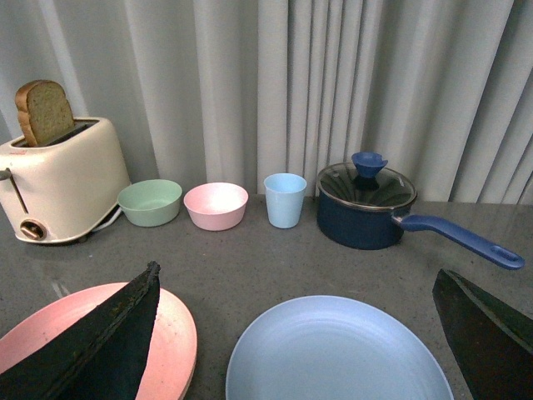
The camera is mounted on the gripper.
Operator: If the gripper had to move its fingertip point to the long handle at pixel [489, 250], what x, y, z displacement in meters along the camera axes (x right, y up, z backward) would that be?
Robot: (0.268, -0.035, -0.308)
